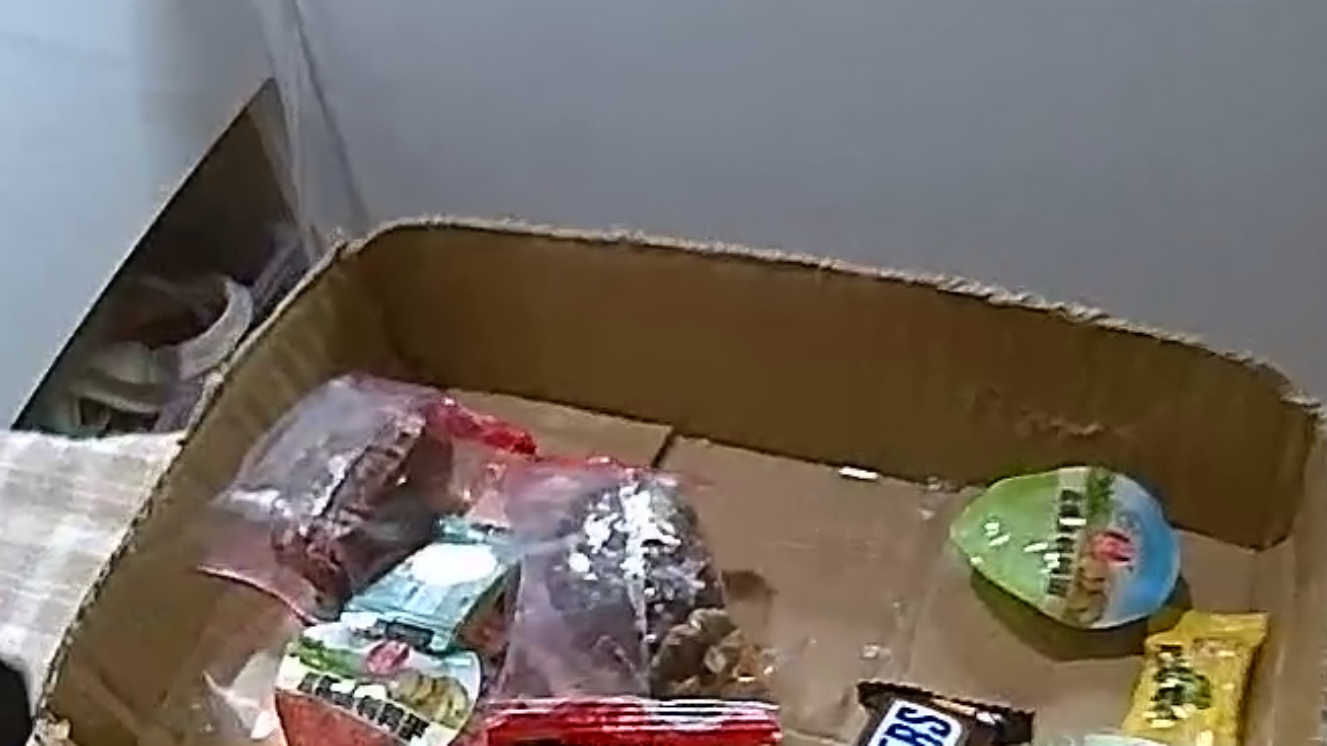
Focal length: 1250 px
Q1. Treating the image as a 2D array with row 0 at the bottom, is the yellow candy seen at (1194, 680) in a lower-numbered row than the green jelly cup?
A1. yes

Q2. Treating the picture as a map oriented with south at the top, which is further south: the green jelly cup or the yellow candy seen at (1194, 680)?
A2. the green jelly cup

